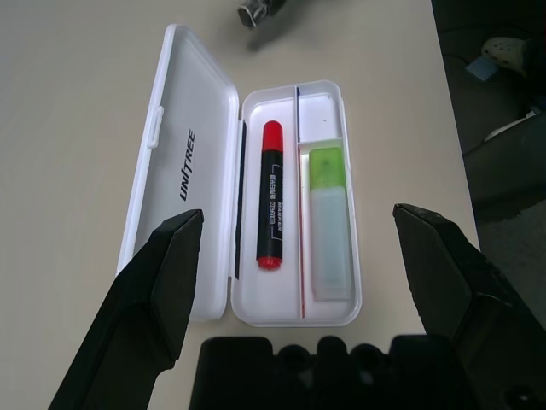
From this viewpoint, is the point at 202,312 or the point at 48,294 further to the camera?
the point at 48,294

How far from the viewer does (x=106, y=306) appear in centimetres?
7.7

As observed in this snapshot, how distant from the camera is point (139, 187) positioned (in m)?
0.174

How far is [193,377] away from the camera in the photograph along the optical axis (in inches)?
8.79

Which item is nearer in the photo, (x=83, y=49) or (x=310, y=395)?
(x=310, y=395)

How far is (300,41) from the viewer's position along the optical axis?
0.334m

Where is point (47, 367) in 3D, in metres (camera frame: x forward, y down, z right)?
(0.246, 0.118, -0.165)

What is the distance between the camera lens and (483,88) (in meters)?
1.077

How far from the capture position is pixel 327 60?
31.7 centimetres

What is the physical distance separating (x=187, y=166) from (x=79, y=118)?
0.203m

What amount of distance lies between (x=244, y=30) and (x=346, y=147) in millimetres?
191

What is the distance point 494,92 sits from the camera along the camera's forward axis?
106.4 centimetres

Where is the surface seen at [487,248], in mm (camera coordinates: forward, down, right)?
(886, 109, 569)

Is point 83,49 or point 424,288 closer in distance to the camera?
point 424,288

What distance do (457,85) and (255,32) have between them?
99.8 centimetres

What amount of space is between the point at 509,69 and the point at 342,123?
3.661 ft

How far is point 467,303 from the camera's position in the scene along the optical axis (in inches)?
3.08

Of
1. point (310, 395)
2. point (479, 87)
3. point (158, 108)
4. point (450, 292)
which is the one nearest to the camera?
point (310, 395)

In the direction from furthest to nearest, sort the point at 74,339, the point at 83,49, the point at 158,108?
the point at 83,49
the point at 74,339
the point at 158,108

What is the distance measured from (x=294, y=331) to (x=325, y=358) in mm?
167

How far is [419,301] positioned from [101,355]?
88 millimetres

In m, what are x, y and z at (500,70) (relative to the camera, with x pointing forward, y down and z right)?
(1.088, -0.443, 0.740)

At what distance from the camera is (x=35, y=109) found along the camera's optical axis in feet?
1.216
